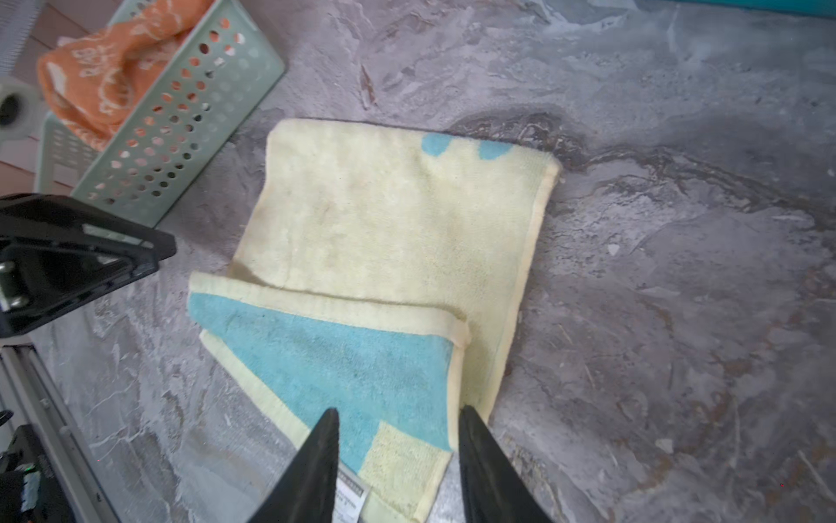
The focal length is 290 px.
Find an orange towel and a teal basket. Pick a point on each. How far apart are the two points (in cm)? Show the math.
Orange towel: pixel (97, 75), depth ≈ 35.3 cm
Teal basket: pixel (224, 68), depth ≈ 29.3 cm
Gap in the image plane ≈ 19.3 cm
Depth gap = 35.3 − 29.3 = 6.0 cm
Total distance = √(gap in the image plane² + depth gap²) = √(19.3² + 6.0²) = 20.2 cm
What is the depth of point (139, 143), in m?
0.297
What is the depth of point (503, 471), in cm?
6.6
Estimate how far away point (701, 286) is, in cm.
13.7
